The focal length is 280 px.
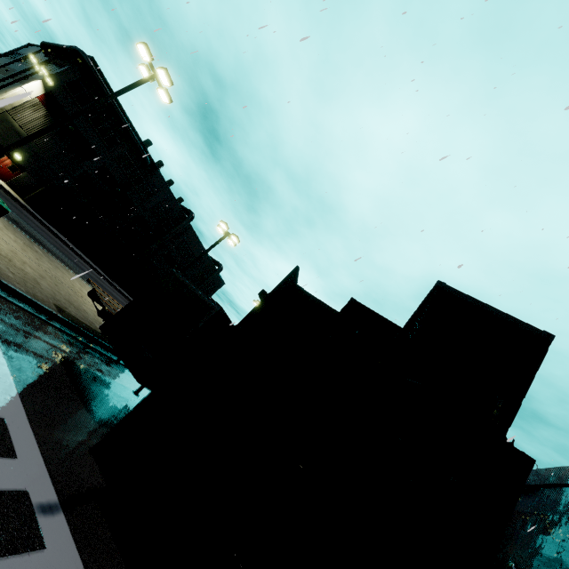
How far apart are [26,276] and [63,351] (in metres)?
4.20

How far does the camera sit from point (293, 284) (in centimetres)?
618

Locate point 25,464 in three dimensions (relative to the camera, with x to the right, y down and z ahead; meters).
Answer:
(-3.88, 2.70, 4.26)

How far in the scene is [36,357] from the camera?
7.05 m

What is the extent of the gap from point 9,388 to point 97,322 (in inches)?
371

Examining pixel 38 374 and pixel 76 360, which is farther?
pixel 76 360

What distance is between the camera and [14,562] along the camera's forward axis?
3127 mm

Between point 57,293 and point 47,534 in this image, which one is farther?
point 57,293

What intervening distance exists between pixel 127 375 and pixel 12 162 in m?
32.1

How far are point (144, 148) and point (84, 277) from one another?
22229mm

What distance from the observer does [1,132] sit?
1091 inches

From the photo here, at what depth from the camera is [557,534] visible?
40.6ft

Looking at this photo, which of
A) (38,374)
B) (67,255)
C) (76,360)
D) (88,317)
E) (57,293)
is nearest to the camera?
(38,374)

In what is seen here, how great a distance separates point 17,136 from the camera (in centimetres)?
2864

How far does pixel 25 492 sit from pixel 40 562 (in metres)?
0.96

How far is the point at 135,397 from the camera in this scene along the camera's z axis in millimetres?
10609

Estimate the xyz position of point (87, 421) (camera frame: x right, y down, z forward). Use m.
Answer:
(-4.59, 3.20, 6.62)

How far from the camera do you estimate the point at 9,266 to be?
392 inches

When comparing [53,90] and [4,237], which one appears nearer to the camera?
[4,237]

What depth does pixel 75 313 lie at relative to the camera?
1195 cm

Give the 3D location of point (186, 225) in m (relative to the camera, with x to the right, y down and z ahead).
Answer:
(-15.86, -9.55, 45.94)

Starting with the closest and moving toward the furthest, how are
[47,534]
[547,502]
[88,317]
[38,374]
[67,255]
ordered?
[47,534] < [38,374] < [88,317] < [547,502] < [67,255]

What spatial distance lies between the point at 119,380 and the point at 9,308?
429 centimetres
